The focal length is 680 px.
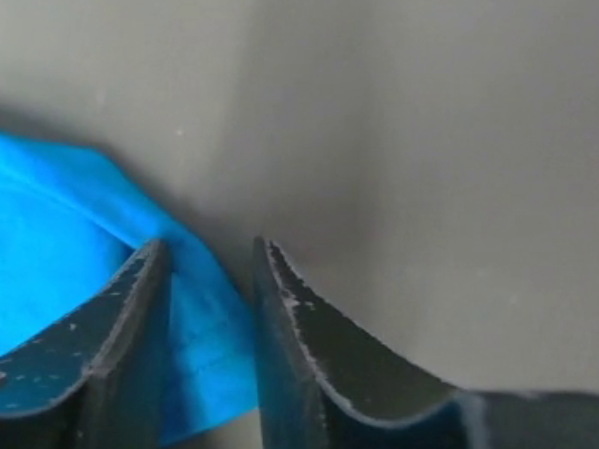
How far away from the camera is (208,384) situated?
6.06 inches

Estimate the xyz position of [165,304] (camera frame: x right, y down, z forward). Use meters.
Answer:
(-0.026, 0.015, 0.130)

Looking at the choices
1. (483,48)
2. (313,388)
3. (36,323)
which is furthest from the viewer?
(36,323)

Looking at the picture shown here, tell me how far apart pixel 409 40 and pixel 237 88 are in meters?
0.036

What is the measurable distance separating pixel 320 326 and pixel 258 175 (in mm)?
56

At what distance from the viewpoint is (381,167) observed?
14.3cm

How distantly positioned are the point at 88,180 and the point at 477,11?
0.087 m

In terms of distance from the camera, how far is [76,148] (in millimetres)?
144

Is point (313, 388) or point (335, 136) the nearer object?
point (313, 388)

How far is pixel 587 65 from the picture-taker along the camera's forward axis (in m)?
0.134

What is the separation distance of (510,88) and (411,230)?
0.115ft

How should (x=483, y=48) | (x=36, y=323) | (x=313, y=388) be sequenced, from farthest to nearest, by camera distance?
(x=36, y=323) > (x=483, y=48) > (x=313, y=388)

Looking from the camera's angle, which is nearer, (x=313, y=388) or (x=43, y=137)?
(x=313, y=388)

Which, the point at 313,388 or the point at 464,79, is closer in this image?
the point at 313,388

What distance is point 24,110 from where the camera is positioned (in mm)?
146

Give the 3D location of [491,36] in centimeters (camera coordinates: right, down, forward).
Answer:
(3.8, -3.7, 13.4)

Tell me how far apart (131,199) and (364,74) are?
2.21 inches

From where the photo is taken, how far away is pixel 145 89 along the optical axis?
0.468 ft

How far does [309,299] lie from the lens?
0.109m

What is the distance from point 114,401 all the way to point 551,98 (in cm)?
10.4

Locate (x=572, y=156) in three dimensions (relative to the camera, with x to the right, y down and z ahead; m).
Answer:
(0.054, -0.014, 0.139)

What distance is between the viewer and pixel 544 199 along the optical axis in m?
0.142

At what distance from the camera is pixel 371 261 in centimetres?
14.9
